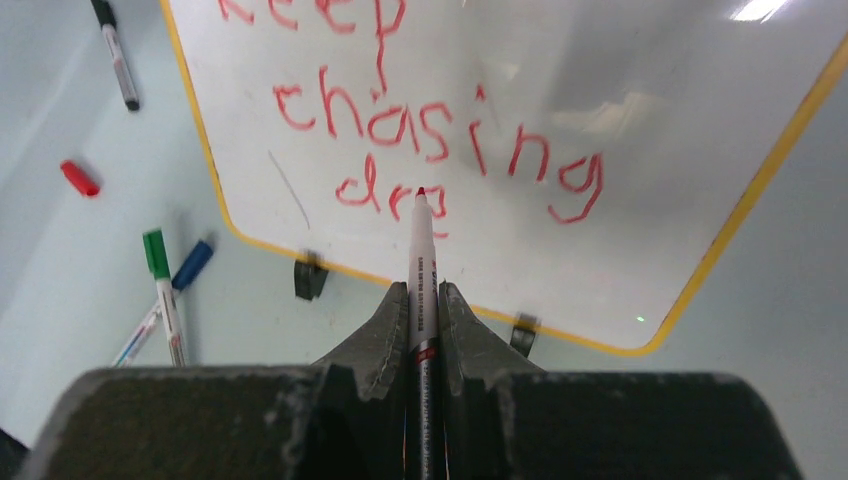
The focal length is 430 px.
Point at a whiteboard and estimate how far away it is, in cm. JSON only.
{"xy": [581, 119], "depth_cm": 19.3}
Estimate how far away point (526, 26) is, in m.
0.177
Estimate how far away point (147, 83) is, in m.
0.396
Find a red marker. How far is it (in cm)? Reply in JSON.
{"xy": [86, 187], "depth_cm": 37.2}
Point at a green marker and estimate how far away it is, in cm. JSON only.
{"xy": [154, 242], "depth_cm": 32.7}
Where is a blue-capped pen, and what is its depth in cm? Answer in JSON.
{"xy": [198, 257], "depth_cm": 33.7}
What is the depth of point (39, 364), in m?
0.346
